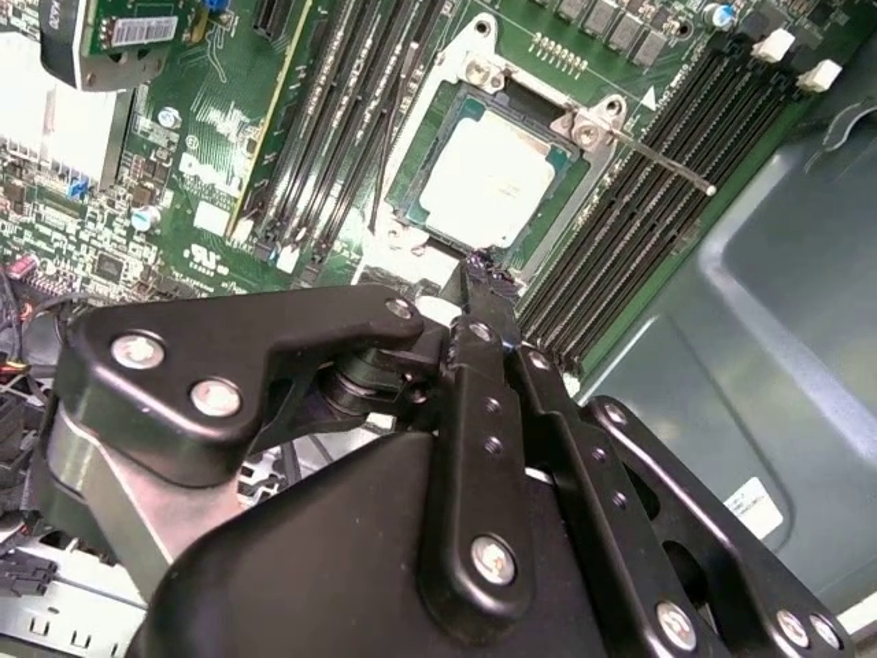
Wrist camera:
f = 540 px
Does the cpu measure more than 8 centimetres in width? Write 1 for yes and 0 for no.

0

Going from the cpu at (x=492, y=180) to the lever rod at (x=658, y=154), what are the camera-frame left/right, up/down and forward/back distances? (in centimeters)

Right: 6 centimetres / up: 1 centimetre / back: 0 centimetres

